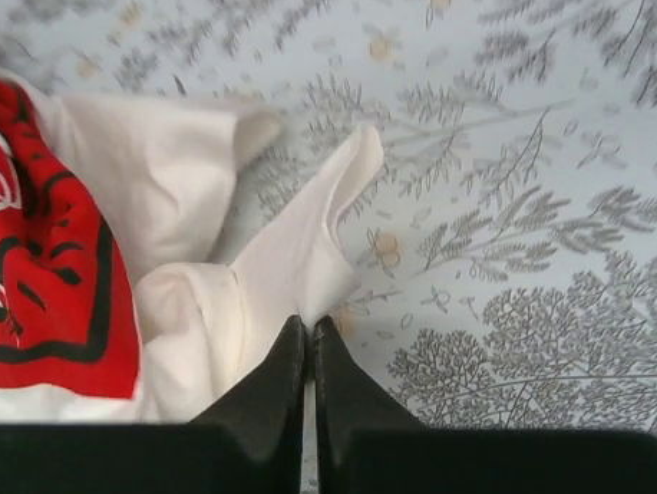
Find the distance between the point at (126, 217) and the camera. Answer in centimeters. 27.2 centimeters
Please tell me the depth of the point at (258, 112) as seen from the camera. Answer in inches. 10.4 inches
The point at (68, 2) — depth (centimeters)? 34.0 centimeters
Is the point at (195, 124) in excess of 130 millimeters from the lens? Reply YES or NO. YES
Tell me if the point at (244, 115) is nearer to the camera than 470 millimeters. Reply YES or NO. YES
